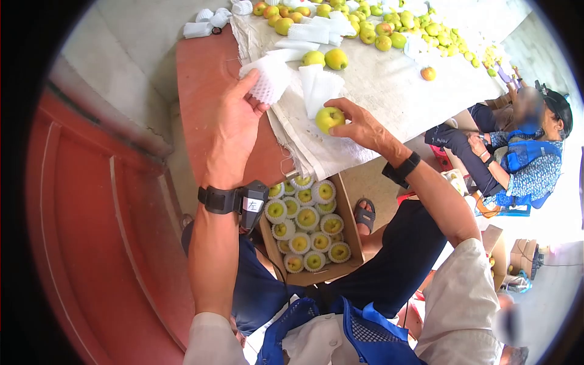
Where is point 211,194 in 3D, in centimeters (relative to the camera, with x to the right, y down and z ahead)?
(-13.1, 0.7, 22.3)

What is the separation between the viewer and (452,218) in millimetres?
266

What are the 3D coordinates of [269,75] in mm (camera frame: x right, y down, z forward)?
(-58, -163, 231)

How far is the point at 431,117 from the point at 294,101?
1.467 ft

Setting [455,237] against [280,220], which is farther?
[280,220]

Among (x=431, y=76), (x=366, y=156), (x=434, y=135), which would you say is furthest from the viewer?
(x=434, y=135)

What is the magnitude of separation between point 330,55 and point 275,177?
1.209ft

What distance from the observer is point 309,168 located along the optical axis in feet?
1.24

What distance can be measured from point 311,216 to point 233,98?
0.50m

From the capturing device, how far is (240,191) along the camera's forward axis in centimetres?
24.2

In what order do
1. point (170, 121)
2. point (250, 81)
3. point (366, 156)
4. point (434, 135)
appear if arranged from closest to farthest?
1. point (250, 81)
2. point (366, 156)
3. point (434, 135)
4. point (170, 121)

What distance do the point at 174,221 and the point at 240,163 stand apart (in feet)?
2.17

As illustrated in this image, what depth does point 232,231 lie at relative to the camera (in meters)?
0.26

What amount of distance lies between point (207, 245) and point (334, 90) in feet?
1.23

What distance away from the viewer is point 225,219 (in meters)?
0.25

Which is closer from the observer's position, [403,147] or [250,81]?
[250,81]

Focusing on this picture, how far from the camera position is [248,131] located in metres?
0.25

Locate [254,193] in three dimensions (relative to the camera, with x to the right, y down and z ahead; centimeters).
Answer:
(-7.3, 0.6, 23.9)

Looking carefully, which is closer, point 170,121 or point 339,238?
point 339,238

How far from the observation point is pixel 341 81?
332 mm

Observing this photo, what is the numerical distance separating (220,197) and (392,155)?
0.969 ft

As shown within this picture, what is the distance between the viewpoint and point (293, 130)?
401mm

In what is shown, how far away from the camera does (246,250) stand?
388 mm
